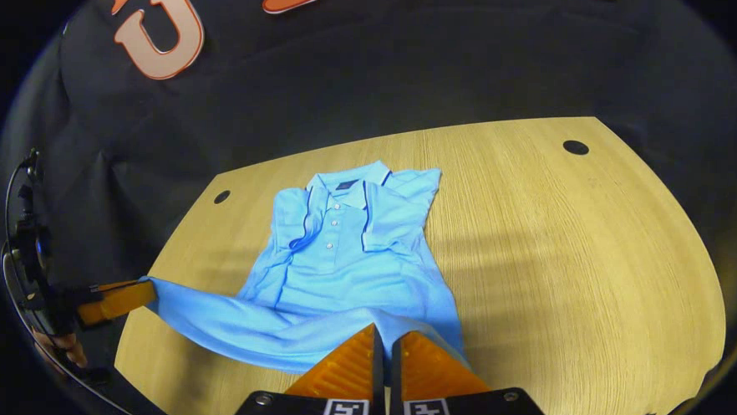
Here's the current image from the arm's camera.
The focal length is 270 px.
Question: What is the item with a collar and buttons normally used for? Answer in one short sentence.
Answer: It is worn as clothing on the upper body.

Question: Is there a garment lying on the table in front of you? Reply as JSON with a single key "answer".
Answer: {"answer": "yes"}

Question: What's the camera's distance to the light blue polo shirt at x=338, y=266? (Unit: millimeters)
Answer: 341

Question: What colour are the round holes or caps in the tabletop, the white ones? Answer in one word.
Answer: Black

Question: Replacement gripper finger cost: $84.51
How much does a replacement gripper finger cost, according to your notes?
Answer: It costs $84.51.

